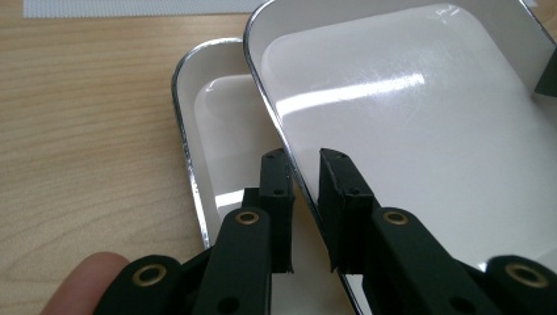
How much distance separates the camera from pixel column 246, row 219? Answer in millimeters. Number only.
72
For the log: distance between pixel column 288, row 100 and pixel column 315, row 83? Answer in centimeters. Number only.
1.8
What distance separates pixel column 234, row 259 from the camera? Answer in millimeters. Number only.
58
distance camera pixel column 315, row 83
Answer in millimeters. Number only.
134
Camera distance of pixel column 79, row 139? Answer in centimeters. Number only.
12.4
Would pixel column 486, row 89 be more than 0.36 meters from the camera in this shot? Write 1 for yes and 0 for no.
0
